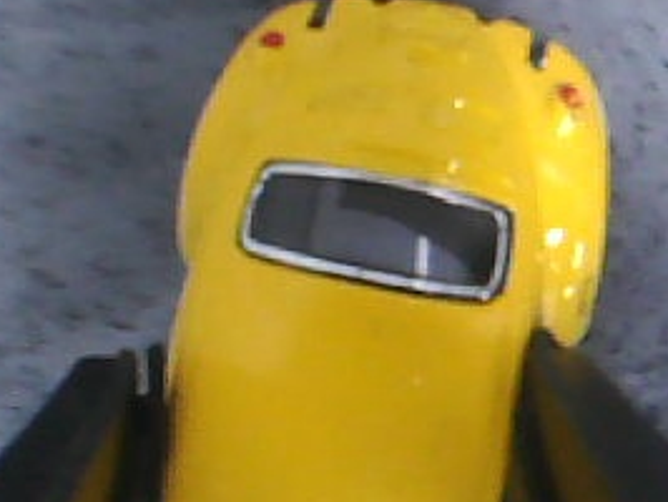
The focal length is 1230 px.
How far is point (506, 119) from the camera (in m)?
0.12
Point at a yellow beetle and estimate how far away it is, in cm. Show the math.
Location: (395, 184)
Opposite edges: (168, 389), (509, 434)
Span in pixels = √((509 − 168)² + (434 − 389)²) = 344 px
Physical span ≈ 3.3 cm
Depth = focal length × physical span ÷ span in pixels = 1230 × 3.3 ÷ 344 = 11.8 cm
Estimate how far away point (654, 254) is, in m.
0.16
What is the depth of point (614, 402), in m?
0.10
